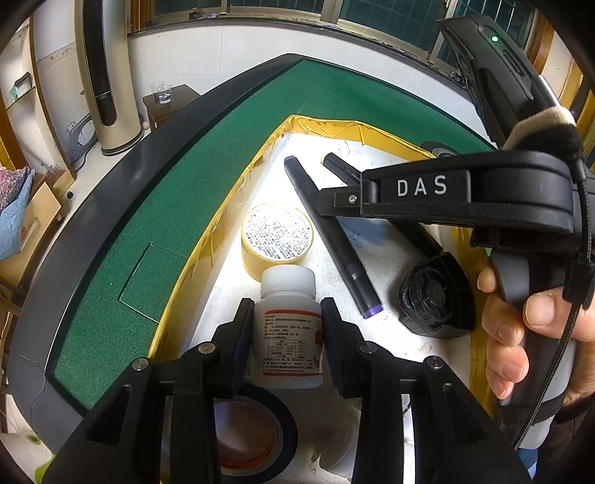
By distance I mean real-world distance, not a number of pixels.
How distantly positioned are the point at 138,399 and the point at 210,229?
0.275 feet

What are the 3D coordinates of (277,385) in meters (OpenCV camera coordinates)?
(-0.004, 0.061, 0.087)

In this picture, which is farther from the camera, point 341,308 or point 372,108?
point 372,108

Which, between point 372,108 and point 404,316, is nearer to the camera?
point 404,316

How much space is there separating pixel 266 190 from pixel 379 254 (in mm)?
99

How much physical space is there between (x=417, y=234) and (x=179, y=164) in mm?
220

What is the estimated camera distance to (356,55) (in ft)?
2.889

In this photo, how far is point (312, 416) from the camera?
99 millimetres

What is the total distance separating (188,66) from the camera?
3.471 ft

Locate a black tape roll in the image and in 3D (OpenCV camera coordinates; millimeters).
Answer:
(260, 439), at (-12, 95, 83)

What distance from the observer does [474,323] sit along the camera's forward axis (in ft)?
0.378

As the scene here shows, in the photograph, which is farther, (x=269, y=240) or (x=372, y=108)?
(x=372, y=108)

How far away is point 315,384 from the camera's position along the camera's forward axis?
91 millimetres

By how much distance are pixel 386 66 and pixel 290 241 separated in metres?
1.359

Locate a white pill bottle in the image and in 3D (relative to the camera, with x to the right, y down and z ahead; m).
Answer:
[286,328], at (0.000, 0.035, 0.095)

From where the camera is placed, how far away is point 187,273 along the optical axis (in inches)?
3.80

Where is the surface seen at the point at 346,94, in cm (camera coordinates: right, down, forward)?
(11.6, -29.0, 36.1)

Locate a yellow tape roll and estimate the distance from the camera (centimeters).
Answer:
(277, 235), 12.2 centimeters

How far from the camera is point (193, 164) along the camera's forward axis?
0.189 meters

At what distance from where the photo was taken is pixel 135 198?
153 mm
